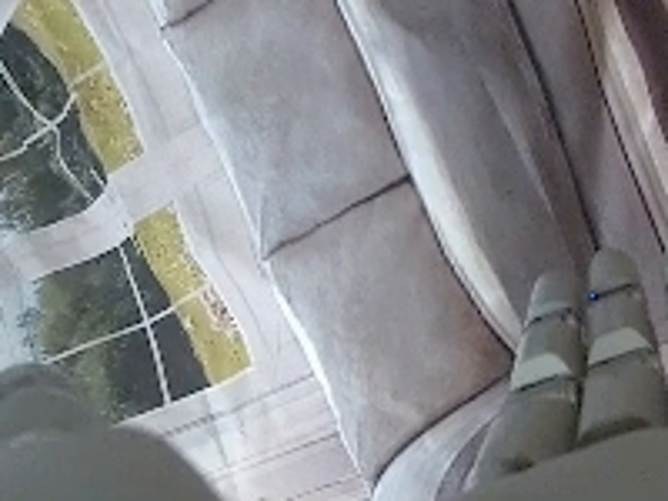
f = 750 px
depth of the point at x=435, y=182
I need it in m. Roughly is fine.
0.57 metres.
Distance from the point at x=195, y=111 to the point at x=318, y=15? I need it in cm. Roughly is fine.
13 centimetres.
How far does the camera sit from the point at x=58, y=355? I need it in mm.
793 millimetres.
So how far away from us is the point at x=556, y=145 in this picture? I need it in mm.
554 millimetres.
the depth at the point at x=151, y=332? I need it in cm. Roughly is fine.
77 centimetres.
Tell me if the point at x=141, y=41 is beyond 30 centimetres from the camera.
Yes.
